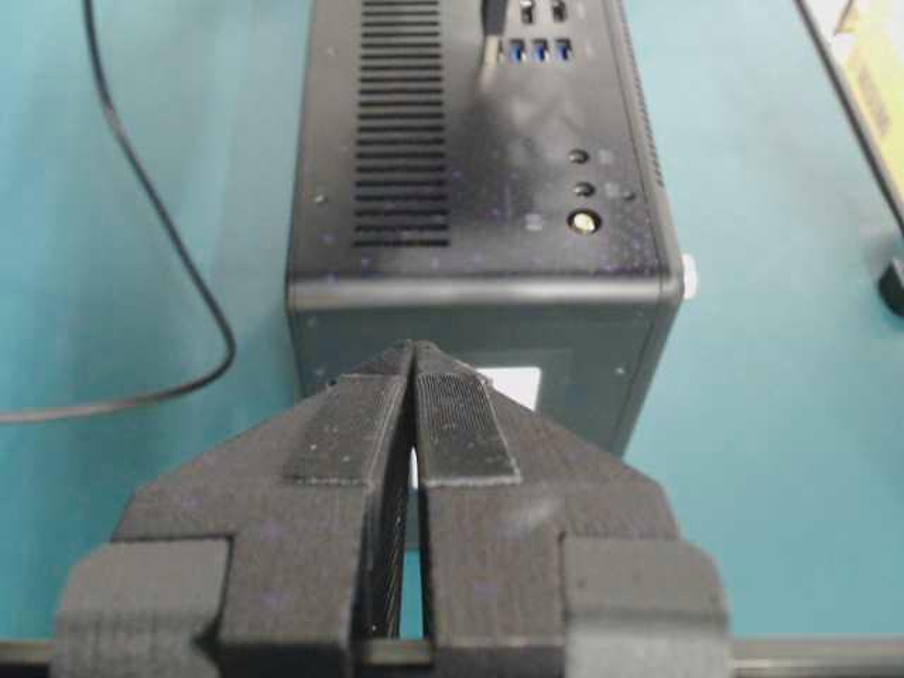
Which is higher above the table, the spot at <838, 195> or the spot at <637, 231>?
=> spot at <637, 231>
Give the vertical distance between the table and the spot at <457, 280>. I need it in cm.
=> 19
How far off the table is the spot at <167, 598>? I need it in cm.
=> 34
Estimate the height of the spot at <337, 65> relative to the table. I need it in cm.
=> 19
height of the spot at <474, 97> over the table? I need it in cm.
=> 19
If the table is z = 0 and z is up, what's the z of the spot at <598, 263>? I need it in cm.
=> 19
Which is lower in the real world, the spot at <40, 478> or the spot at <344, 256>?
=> spot at <40, 478>
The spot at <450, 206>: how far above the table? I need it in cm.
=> 19
